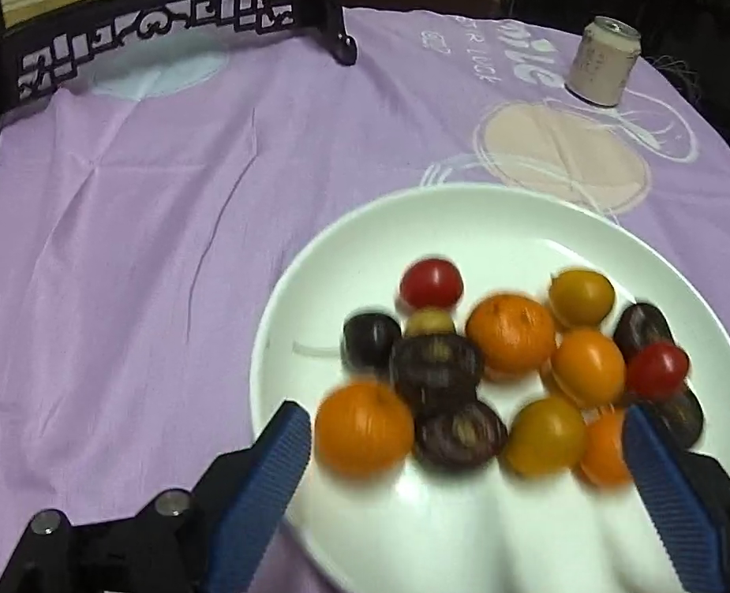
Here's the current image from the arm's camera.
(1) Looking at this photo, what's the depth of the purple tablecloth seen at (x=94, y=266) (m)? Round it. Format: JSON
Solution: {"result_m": 0.27}
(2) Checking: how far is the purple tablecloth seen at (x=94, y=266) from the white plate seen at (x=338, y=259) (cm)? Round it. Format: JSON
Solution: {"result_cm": 16}
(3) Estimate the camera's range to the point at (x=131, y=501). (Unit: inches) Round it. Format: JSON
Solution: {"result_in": 7}
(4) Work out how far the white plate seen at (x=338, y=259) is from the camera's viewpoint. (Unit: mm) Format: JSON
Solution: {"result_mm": 252}
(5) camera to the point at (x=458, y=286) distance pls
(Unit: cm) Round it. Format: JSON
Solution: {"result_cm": 24}
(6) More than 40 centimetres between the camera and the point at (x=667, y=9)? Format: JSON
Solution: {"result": true}
